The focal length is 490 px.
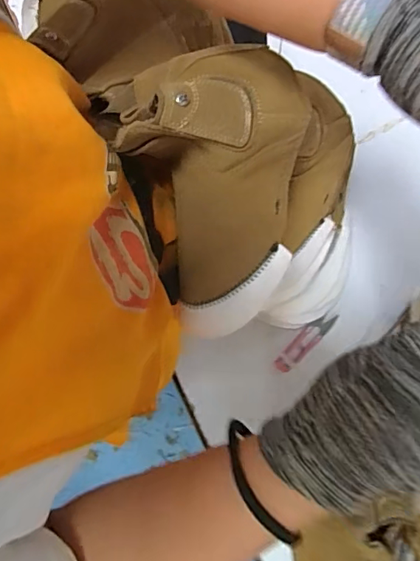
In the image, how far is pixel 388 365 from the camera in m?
0.25

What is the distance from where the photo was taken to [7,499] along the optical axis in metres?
0.23

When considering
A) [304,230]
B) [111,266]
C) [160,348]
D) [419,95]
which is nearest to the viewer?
[419,95]

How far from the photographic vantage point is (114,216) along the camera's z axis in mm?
344

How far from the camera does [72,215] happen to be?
10.66 inches

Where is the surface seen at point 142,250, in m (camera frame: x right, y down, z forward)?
(-0.050, -0.024, 0.352)

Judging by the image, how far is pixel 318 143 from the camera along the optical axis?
16.94 inches

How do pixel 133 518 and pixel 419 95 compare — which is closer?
pixel 419 95

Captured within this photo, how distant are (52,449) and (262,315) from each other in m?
0.41

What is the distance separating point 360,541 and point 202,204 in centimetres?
36.0

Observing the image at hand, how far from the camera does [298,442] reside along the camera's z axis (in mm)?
265

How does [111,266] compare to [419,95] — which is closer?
[419,95]

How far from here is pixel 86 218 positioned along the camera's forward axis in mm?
284

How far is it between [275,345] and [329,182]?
0.824ft

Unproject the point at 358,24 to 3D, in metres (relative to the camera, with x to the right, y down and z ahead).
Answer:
(0.073, -0.126, 0.230)

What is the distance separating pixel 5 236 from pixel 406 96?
0.20 meters

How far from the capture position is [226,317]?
44.9 centimetres

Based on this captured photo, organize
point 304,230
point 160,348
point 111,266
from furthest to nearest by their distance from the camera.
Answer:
point 304,230 > point 160,348 > point 111,266

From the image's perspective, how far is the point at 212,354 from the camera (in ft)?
2.21

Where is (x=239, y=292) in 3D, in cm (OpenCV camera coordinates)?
(2.4, 0.7, 43.7)

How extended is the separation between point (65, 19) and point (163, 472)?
0.37 meters

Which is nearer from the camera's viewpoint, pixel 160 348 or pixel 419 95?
pixel 419 95

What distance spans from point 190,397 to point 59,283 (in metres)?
0.44
